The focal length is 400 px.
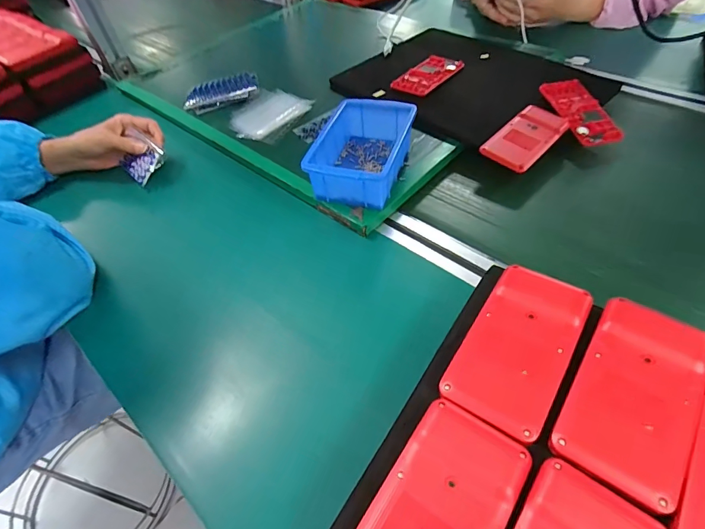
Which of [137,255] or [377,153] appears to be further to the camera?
[137,255]

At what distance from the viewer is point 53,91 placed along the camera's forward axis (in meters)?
0.671

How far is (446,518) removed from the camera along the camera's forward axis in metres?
0.206

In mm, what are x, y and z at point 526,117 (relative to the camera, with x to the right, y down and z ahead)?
(225, -190, 513)

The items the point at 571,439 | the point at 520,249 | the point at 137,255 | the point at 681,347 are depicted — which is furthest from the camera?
the point at 137,255

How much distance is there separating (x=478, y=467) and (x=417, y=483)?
0.035m

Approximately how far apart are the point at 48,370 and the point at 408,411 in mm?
540

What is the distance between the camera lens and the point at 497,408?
0.237m

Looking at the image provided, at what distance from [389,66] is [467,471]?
0.628m

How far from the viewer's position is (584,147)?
1.650 ft

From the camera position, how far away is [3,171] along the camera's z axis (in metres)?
0.509

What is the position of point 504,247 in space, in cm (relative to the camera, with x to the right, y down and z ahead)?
(16.7, -1.9, 43.6)

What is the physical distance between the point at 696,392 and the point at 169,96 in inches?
36.93

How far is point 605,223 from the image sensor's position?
17.63 inches

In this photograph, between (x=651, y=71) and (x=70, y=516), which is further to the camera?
(x=70, y=516)

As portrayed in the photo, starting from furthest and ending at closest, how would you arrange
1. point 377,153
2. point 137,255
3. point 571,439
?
1. point 137,255
2. point 377,153
3. point 571,439

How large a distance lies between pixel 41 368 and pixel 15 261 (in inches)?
10.73

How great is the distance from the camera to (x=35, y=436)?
1.760ft

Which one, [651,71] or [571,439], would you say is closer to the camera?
[571,439]

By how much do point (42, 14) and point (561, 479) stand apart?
5.716ft

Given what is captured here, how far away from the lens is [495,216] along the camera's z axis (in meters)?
0.460

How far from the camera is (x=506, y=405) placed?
238 mm

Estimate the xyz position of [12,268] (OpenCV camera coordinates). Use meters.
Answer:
(-0.299, 0.004, 0.349)
